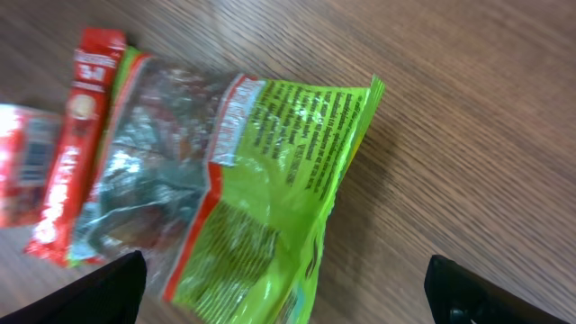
**Question:** How far is the point at 308,77 from me, looking through this camera? I need it in inches. Round it.
**Answer:** 7 inches

**Question:** Camera distance of the snack bag @ 269,171? I need it in inches. Round it.
**Answer:** 5 inches

**Question:** Under 3 inches from the camera, the point at 254,23?
**Answer:** No

**Question:** Relative to the camera, is the point at 99,275 farther off than the point at 112,111?
**Answer:** No

**Question:** Guess how far the point at 68,121 is from the lens. I need it in inches. Round it.
**Answer:** 7 inches

